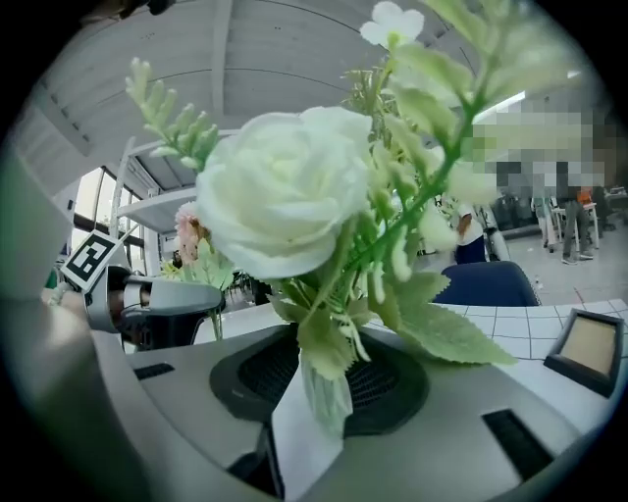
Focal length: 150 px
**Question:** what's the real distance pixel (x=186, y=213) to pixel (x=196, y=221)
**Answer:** 2.3 cm

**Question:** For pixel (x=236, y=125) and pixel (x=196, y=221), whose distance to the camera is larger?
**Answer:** pixel (x=236, y=125)

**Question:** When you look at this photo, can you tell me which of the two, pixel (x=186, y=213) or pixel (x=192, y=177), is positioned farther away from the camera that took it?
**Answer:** pixel (x=192, y=177)

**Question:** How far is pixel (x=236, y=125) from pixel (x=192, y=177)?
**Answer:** 100.7 cm

